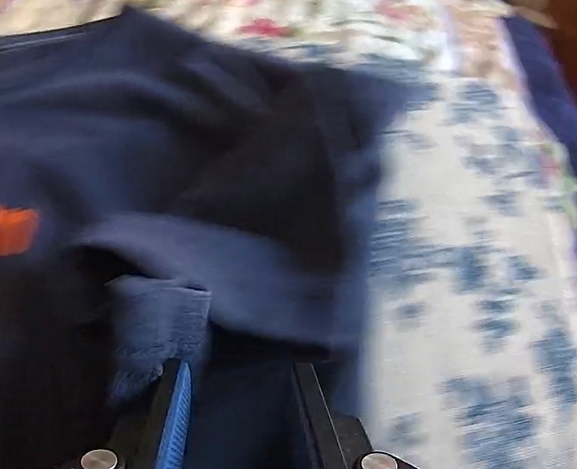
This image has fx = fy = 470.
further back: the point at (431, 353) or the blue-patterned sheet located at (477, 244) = The blue-patterned sheet located at (477, 244)
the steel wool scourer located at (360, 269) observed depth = Can't see any steel wool scourer
